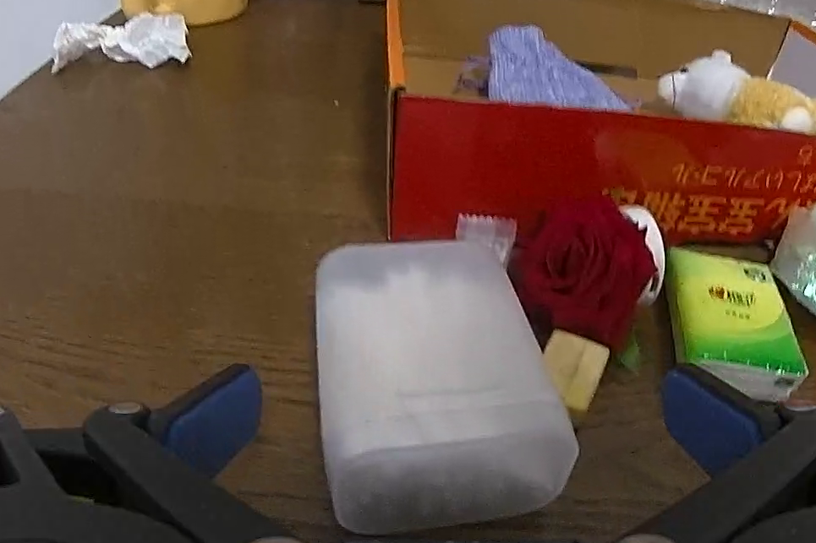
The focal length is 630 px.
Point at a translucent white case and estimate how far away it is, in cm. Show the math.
Pixel: (432, 374)
Edge pixels: (318, 398), (544, 365)
Span in the image = sqrt((544 - 318)^2 + (398 - 365)^2) = 228 px
Actual span ≈ 6.2 cm
Depth = focal length * actual span / span in the image = 630 * 6.2 / 228 = 17.1 cm
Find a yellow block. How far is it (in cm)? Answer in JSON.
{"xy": [576, 367], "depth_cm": 20.6}
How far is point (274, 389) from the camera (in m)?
0.200
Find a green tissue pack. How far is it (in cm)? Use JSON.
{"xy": [734, 319], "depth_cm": 22.1}
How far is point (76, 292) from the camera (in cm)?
22.2
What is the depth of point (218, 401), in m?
0.115
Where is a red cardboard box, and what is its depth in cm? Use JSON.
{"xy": [636, 164], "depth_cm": 25.4}
